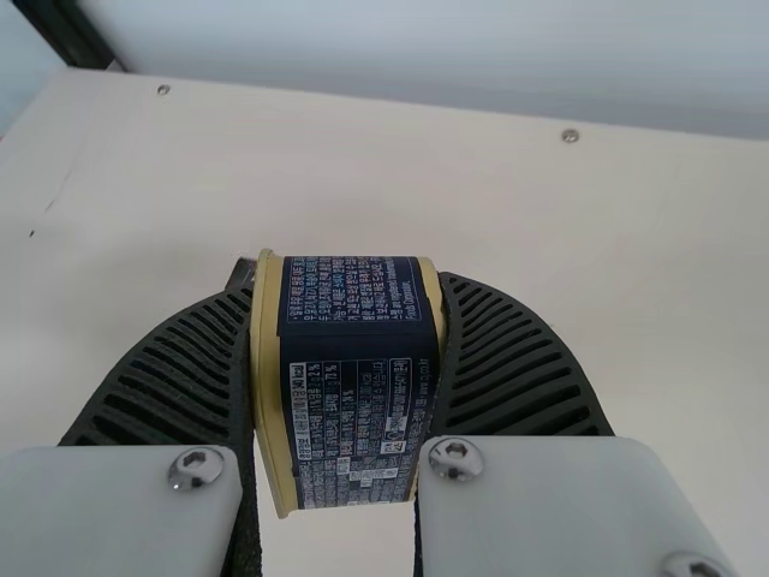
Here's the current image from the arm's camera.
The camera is 13 inches above the tabletop.
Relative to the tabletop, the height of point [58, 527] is 11 inches.
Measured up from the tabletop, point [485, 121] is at 0 inches.
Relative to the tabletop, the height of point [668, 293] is 0 inches.
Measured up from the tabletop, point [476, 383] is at 10 inches.
